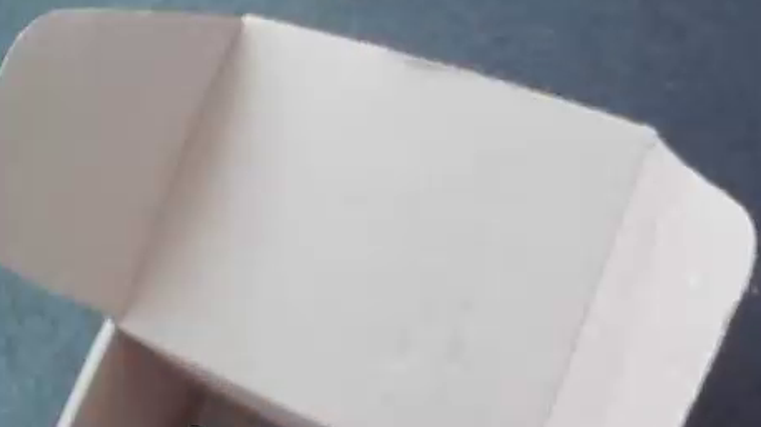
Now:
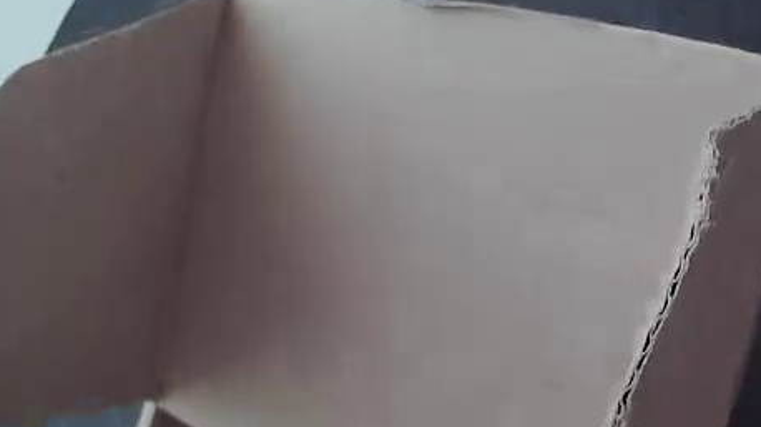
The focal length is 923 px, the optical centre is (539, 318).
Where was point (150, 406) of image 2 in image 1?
[110, 325]
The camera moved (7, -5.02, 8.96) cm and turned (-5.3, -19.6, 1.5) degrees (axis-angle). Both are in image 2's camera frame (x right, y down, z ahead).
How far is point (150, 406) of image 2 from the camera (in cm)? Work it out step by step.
In image 1: (110, 325)
Lens distortion: too large to triangulate
Estimated depth ≈ 25.5 cm
